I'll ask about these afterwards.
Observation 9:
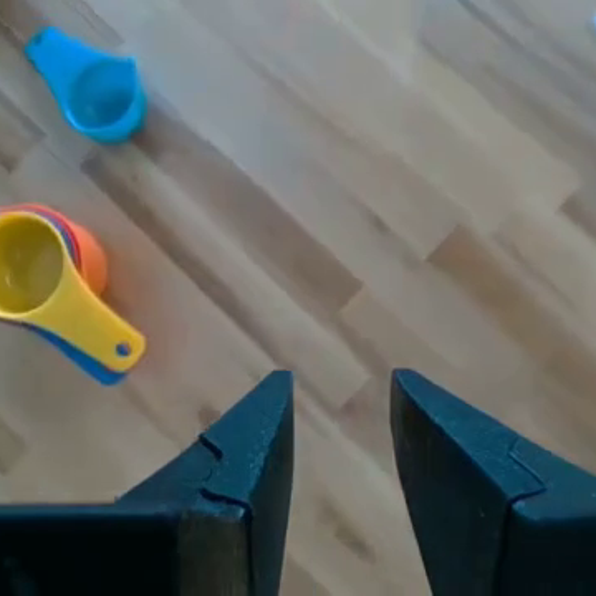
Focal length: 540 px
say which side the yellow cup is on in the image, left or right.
Left.
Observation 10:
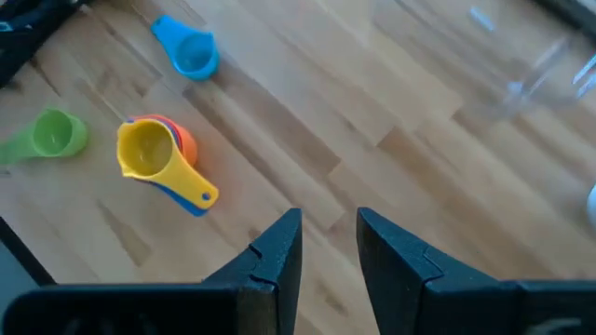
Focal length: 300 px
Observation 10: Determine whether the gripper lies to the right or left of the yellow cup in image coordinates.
Right.
